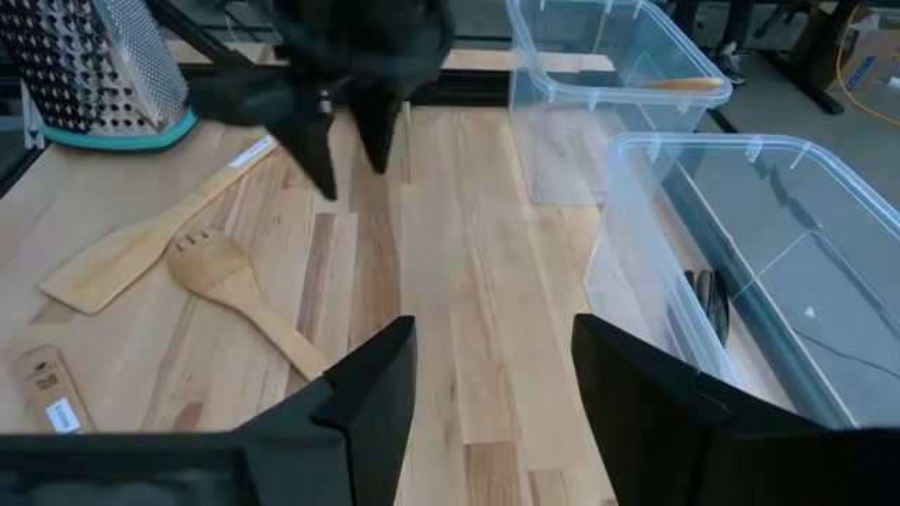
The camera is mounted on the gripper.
[request] Should the camera pan left to bring the wooden utensil seen at 207,260 to the centre of the shot? Format: JSON
[reply] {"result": "yes"}
[request] If the photo were flipped upside down, which of the wooden handle seen at 58,409 or the wooden utensil seen at 207,260 would end up nearer the top edge? Format: JSON
[reply] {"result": "the wooden handle"}
[request] In a right-to-left scan of the image, is the wooden utensil seen at 207,260 met before or after the midpoint? Format: JSON
[reply] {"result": "after"}
[request] If you cropped rows off the bottom of the photo one at a time, which of the wooden utensil seen at 207,260 or the wooden handle seen at 58,409 would disappear first? Format: JSON
[reply] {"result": "the wooden handle"}
